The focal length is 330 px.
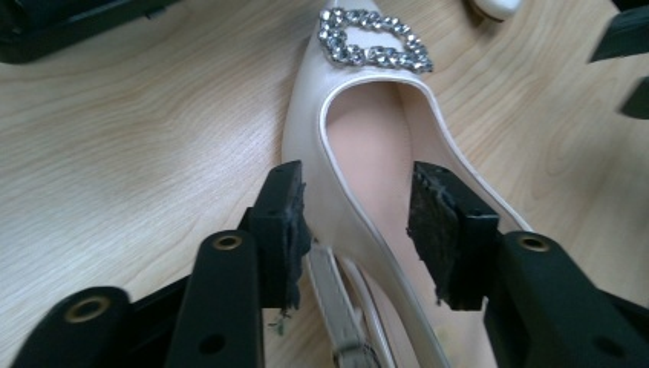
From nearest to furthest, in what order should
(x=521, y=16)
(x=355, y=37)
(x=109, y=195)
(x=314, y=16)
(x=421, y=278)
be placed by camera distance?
(x=109, y=195) < (x=355, y=37) < (x=421, y=278) < (x=314, y=16) < (x=521, y=16)

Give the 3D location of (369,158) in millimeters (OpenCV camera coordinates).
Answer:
(26, -15, 192)

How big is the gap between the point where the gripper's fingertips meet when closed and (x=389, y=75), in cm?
6.8

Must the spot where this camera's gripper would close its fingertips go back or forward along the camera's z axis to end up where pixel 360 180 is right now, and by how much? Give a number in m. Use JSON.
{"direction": "forward", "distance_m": 0.074}

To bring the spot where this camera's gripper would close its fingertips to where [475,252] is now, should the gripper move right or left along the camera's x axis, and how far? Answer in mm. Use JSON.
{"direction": "right", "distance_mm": 25}

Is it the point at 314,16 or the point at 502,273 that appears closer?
the point at 502,273

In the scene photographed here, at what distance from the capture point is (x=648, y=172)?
0.994ft

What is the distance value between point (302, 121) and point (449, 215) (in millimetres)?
84

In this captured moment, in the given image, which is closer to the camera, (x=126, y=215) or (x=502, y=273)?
(x=502, y=273)

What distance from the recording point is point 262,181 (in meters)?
0.16

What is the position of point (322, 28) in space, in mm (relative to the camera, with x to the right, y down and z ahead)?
(-1, -72, 154)

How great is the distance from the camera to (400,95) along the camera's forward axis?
0.20 metres

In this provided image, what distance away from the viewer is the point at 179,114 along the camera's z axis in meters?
0.16

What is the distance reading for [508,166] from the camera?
0.23 metres

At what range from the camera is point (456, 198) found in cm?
8.2

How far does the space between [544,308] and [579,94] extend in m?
0.33

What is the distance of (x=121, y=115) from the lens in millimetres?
148

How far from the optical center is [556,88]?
28.4cm

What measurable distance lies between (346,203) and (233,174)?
7.0cm

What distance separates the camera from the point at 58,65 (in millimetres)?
144

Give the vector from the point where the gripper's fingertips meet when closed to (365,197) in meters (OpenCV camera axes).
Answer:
(0.012, 0.005, 0.072)

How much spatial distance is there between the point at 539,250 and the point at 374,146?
133 millimetres

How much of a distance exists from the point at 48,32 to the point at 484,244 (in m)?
0.18

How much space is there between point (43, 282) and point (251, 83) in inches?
4.89

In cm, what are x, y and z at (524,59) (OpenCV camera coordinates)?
(16.8, -10.5, 27.8)

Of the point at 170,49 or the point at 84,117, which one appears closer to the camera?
the point at 84,117

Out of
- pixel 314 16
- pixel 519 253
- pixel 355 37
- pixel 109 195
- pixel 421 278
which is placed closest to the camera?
pixel 519 253
